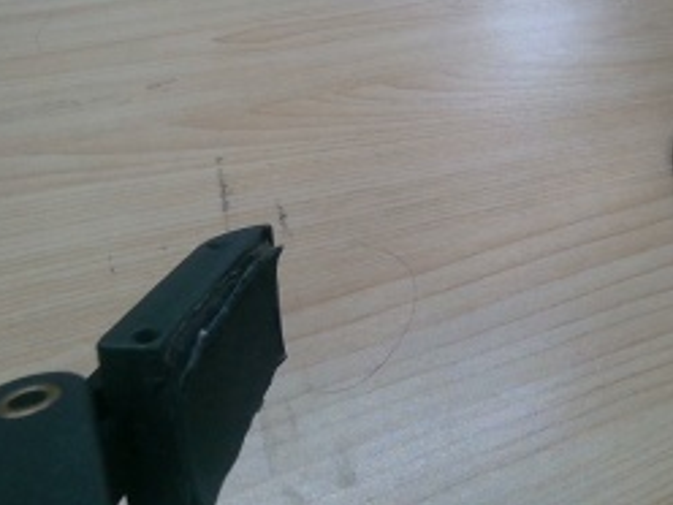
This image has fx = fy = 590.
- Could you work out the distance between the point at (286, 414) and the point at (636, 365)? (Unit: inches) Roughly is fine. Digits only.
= 5
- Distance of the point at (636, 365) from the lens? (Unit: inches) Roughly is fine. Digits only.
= 8
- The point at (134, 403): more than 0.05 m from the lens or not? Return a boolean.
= True
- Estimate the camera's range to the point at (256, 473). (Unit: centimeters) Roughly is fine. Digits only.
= 18
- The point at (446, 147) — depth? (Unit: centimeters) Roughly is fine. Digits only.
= 25
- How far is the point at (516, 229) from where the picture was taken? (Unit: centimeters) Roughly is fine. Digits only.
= 23
